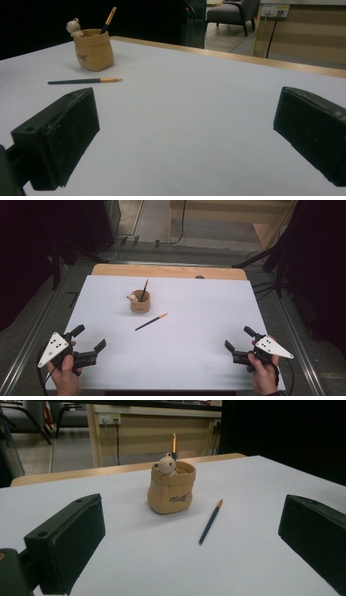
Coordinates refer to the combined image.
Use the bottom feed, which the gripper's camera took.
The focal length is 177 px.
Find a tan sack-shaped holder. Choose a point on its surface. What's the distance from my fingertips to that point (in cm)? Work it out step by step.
Where the fingertips would meet: at (189, 508), depth ≈ 11.2 cm
Tan sack-shaped holder: at (170, 492), depth ≈ 29.3 cm
Forward = object depth - fingertip depth = 29.3 - 11.2 = 18.1 cm
Right of the fingertips ≈ -1.3 cm
Down from the fingertips ≈ -1.5 cm
Total distance = √(forward² + right² + down²) = √(18.1² + (-1.3)² + (-1.5)²) = 18.2 cm
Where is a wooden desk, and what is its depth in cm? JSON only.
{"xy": [155, 428], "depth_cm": 164.8}
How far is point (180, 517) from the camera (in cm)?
31.6
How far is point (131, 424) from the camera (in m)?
1.54
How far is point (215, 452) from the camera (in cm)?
201.7
